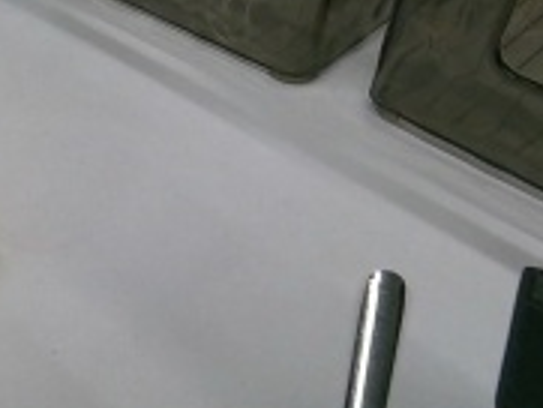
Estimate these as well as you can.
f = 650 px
### What's the front-to-back distance from the point at (232, 256) to the point at (235, 94), relative to the camera? Use a full sentence.
Behind the point at (232, 256), at a greater camera distance, sits the point at (235, 94), by 5.2 centimeters.

### What's the front-to-back distance from the point at (433, 370) to the point at (187, 40), relative to the camera? Use a full sentence.
Behind the point at (433, 370), at a greater camera distance, sits the point at (187, 40), by 9.2 centimeters.

### Is the point at (433, 364) less than 22 centimeters from the camera? Reply YES or NO.
YES.

